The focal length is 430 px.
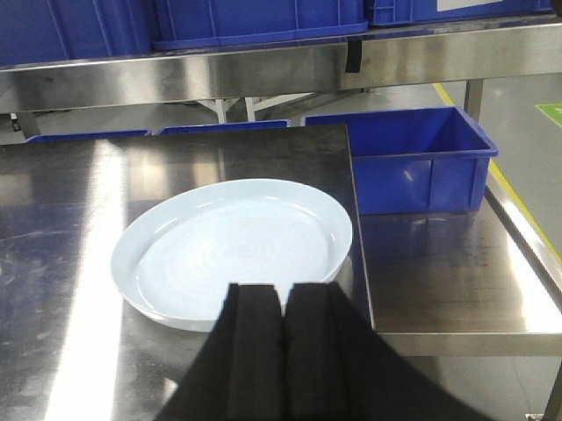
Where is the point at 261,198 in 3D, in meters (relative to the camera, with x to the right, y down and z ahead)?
(-0.019, 0.003, 0.406)

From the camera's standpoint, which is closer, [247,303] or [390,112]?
[247,303]

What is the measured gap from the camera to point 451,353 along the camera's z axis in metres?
0.77

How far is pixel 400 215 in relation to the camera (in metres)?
1.11

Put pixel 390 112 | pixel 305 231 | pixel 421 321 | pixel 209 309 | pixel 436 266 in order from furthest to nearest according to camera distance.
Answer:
1. pixel 390 112
2. pixel 436 266
3. pixel 421 321
4. pixel 305 231
5. pixel 209 309

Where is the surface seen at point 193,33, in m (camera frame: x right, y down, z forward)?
(-0.143, -0.263, 0.708)

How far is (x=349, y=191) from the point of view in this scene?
0.41m

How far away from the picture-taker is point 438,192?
1.07m

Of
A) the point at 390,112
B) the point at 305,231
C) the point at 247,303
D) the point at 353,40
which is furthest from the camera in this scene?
the point at 390,112

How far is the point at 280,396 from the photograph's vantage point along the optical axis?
0.08 meters

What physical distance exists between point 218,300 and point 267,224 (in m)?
0.09

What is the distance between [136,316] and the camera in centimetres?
29.6

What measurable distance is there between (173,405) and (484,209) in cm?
113.4

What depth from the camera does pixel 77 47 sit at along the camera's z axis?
633 mm

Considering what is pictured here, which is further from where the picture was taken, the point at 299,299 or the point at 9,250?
the point at 9,250

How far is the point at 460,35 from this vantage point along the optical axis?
50.0 centimetres

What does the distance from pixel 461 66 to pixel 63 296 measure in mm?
478

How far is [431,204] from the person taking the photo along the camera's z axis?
108.9 centimetres

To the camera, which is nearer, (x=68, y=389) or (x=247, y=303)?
(x=247, y=303)

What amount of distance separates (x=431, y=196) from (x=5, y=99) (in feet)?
2.94

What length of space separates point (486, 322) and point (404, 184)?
0.39 m

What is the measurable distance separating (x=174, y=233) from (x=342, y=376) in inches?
12.32

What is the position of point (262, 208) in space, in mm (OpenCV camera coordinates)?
(-18, 12, 398)
